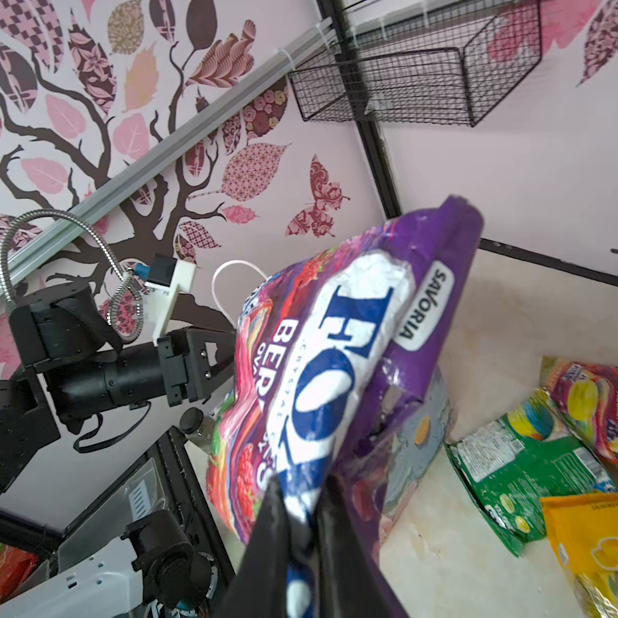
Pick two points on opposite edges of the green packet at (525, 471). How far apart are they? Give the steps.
Physical span: about 13.9 cm
Edge pixels: (476, 504), (577, 438)
Apparent span = sqrt((577 - 476)^2 + (504 - 438)^2) = 121 px
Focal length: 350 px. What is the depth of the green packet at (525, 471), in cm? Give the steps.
Distance from the camera = focal length * physical span / apparent span = 350 * 13.9 / 121 = 40.2 cm
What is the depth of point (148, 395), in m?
0.361
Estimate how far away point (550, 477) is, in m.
0.394
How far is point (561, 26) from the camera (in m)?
0.445
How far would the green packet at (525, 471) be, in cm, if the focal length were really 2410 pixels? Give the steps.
Distance from the camera = focal length * physical span / apparent span = 2410 * 13.9 / 121 = 276.9 cm
